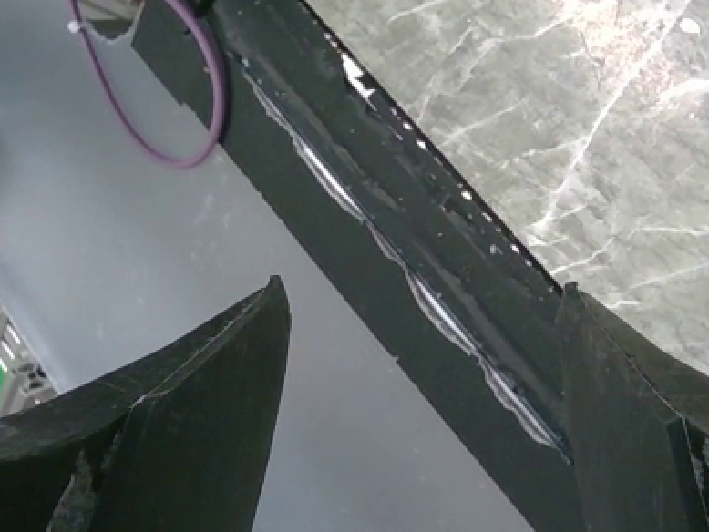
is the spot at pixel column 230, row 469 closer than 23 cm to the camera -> yes
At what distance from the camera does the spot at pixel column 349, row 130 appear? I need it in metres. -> The camera is 0.419 m from the spot at pixel column 349, row 130.
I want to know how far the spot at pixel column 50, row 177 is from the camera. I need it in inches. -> Close to 25.5 in.
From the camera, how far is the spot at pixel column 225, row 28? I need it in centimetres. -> I'd say 46.2 cm.
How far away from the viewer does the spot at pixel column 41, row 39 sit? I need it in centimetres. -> It's 59.8 cm away.
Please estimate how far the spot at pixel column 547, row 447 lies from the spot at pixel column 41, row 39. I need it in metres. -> Around 0.501 m.
